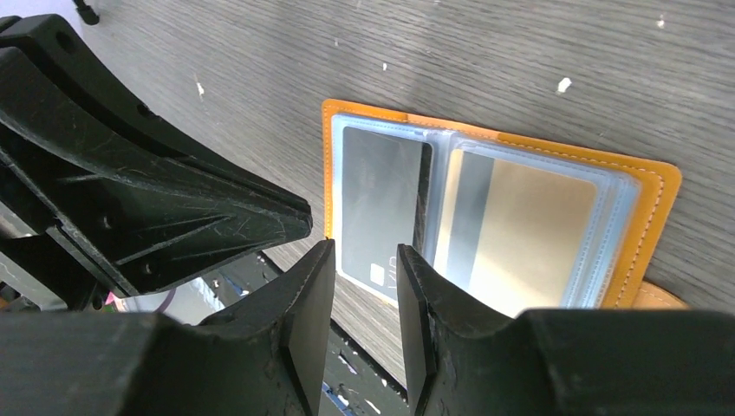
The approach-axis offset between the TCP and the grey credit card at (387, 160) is 50 millimeters.
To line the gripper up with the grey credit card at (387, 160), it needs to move 11 millimeters right.
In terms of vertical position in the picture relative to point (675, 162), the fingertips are further down.
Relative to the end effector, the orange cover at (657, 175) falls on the right.
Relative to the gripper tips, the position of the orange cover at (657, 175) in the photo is higher.
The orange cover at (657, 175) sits 115 millimeters from the camera.
